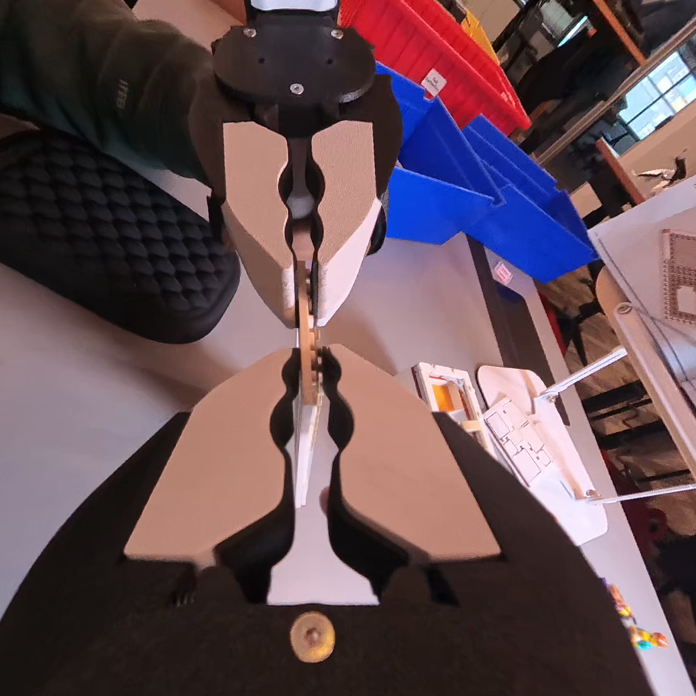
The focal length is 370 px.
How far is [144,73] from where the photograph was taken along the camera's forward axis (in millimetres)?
249

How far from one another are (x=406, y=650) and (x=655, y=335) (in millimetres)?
436

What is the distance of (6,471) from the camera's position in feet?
0.559

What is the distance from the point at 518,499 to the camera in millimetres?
74

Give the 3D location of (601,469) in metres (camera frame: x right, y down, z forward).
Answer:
(0.366, 0.181, 0.575)

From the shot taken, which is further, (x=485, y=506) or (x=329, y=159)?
(x=329, y=159)

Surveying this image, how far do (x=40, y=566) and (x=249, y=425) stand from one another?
46 mm

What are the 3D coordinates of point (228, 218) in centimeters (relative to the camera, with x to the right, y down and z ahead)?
(-4.7, -4.9, 14.5)

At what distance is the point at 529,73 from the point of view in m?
3.307

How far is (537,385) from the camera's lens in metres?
0.573

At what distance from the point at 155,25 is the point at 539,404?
56.3 cm

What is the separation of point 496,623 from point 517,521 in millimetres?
20

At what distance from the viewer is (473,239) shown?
717mm

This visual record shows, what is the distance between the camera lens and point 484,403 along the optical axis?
0.475m

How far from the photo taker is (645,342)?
38.5 centimetres

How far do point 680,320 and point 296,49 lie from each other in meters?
0.396

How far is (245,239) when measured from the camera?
142mm

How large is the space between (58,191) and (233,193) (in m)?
0.187

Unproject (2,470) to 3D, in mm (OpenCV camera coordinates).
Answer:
(-177, 63, 170)
